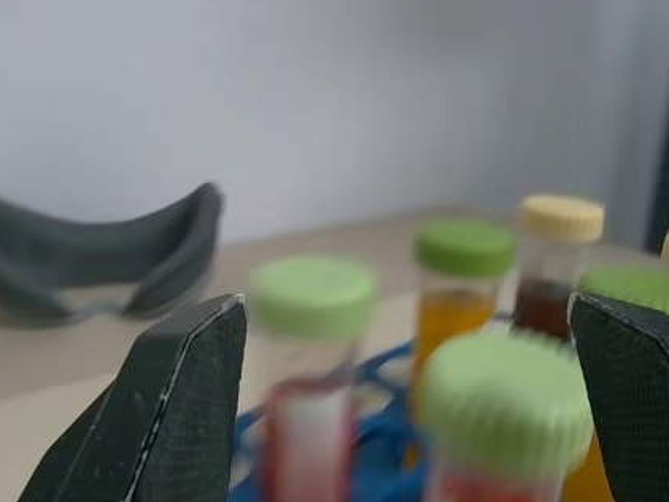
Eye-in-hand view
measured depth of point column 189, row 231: 46.4 cm
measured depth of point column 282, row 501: 19.2 cm
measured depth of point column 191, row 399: 7.3 cm
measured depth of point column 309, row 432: 18.7 cm
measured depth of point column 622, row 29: 88.9 cm
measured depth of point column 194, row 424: 7.4 cm
